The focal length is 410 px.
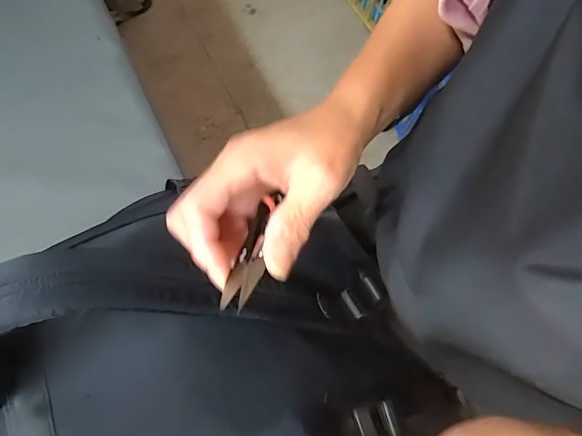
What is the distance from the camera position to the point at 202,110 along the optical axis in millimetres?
1402

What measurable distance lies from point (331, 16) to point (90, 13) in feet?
4.338

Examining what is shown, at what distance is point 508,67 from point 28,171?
42.4cm

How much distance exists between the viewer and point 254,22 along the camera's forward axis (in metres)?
1.628

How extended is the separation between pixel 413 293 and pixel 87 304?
0.626 ft

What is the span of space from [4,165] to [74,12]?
210 mm

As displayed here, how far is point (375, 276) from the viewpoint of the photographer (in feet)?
1.177

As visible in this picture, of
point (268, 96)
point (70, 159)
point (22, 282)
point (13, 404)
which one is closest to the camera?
point (22, 282)

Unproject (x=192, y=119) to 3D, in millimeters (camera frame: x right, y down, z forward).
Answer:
(-338, -326, 1382)

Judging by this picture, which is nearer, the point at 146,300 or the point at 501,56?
the point at 501,56

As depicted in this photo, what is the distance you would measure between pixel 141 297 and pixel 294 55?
1481 millimetres

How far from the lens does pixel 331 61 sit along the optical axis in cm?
154.8

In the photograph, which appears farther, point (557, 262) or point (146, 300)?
point (146, 300)

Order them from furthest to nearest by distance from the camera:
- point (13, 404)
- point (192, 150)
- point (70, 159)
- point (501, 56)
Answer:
point (192, 150), point (70, 159), point (13, 404), point (501, 56)

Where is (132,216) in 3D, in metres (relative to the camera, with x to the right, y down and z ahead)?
(-0.132, -0.001, 0.327)

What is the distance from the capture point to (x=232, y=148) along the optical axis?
0.206 m

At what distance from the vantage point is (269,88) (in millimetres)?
1486

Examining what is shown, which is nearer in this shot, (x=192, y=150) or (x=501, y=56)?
(x=501, y=56)

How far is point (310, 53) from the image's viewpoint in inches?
61.95

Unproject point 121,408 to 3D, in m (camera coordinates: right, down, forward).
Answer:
(-0.113, 0.126, 0.251)

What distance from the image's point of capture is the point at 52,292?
0.214m

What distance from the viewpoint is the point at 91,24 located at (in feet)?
1.556

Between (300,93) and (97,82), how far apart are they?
1.108m
